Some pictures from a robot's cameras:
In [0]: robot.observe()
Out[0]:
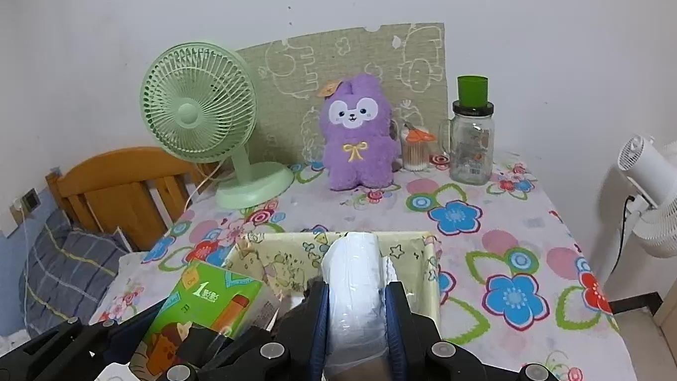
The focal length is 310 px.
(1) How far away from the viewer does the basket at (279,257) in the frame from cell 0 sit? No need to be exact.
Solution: 312 millimetres
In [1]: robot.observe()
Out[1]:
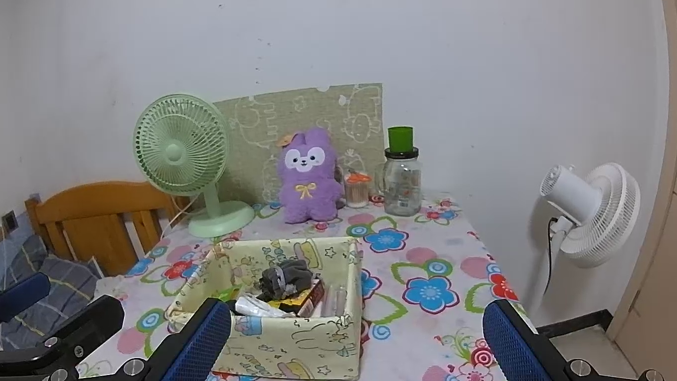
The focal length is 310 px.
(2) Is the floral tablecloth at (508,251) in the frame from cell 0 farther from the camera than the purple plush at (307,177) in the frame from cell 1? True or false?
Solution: false
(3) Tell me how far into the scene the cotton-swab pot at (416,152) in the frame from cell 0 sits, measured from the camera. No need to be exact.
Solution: 570 millimetres
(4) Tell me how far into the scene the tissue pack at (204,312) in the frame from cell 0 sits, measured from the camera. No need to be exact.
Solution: 119 millimetres
